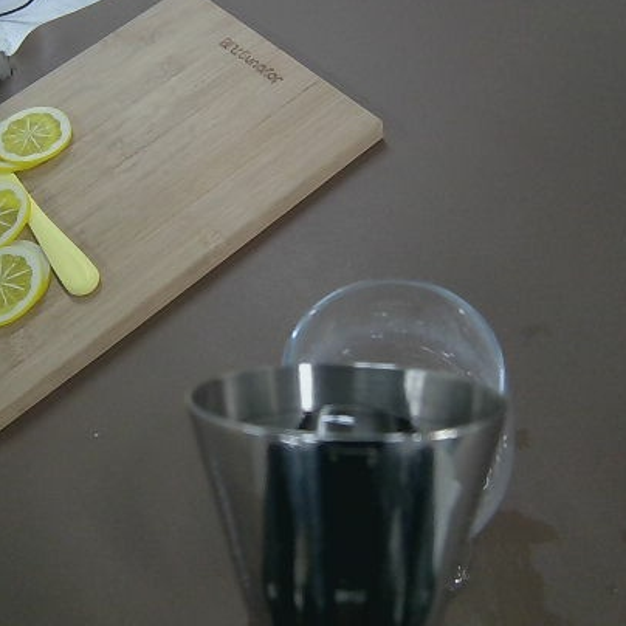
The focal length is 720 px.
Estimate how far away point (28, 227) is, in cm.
48.6
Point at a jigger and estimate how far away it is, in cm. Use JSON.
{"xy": [349, 470], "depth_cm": 16.9}
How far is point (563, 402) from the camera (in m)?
0.385
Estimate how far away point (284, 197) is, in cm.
47.5
